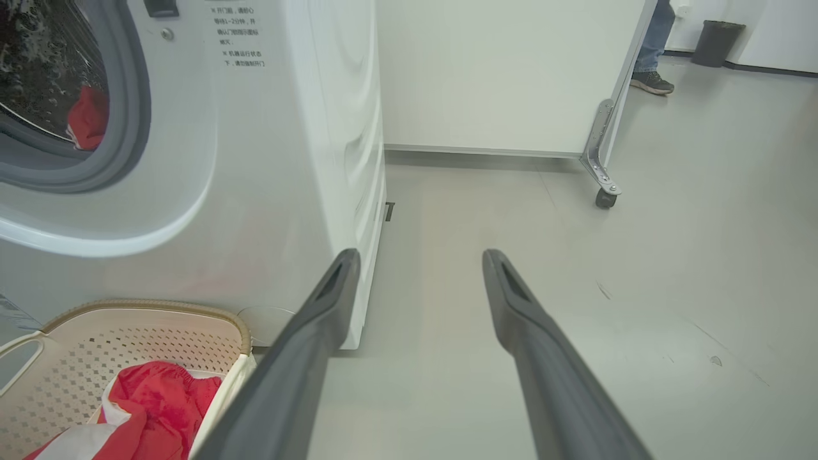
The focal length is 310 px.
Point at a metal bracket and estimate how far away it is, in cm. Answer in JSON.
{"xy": [597, 137], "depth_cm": 79.4}
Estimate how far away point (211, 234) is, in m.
0.313
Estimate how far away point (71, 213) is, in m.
0.321
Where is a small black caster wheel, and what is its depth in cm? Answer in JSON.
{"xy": [604, 198], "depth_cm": 75.2}
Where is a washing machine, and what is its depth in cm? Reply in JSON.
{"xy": [255, 160], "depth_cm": 25.9}
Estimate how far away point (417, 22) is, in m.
0.657
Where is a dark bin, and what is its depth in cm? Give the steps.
Pixel: (717, 41)
Edges: (699, 37), (732, 48)
Size in pixels = √((732 − 699)² + (48 − 37)²) = 35 px
Real size ≈ 22.4 cm
Depth = focal length × real size / size in pixels = 310 × 22.4 / 35 = 198.4 cm
